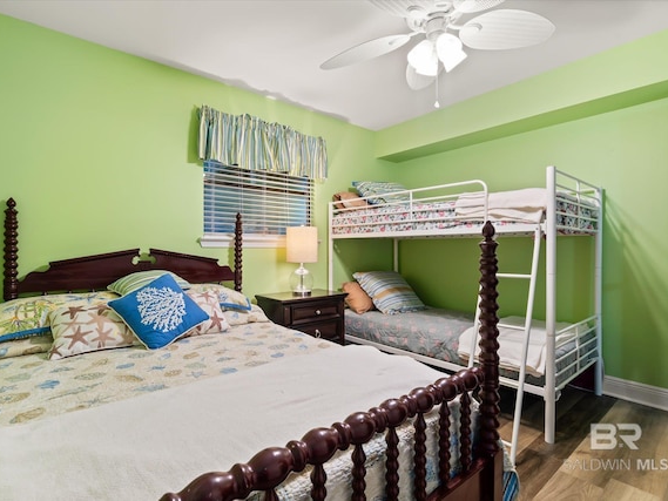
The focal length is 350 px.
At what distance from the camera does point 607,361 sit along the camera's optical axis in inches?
107

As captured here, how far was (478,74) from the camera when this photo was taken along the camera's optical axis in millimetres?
2725

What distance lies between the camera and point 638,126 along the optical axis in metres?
2.56

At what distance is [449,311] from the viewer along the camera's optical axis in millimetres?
3336

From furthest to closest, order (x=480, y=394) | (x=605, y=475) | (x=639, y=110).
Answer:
(x=639, y=110) > (x=605, y=475) > (x=480, y=394)

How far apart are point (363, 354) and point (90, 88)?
2.44 m

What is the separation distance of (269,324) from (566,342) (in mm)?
1894

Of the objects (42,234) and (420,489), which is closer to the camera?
(420,489)

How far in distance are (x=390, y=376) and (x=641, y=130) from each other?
273 cm

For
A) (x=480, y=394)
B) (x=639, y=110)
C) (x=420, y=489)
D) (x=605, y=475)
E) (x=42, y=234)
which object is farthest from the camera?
(x=639, y=110)

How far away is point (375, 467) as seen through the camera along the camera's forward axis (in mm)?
881

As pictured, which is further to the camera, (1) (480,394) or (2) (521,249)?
(2) (521,249)

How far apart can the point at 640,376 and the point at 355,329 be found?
7.03 feet

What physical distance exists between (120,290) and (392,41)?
209cm

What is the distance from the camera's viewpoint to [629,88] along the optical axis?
233 centimetres

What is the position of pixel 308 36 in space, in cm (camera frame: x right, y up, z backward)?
(-17, 136, -225)

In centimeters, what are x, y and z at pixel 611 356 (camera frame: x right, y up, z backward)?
(211, -81, -269)

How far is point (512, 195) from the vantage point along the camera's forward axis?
7.54 ft

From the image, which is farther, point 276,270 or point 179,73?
point 276,270

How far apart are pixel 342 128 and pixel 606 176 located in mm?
2347

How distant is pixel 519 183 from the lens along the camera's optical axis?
10.3 feet

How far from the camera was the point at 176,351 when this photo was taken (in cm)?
165

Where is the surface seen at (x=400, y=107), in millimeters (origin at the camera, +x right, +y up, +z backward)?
(636, 1363, -3357)
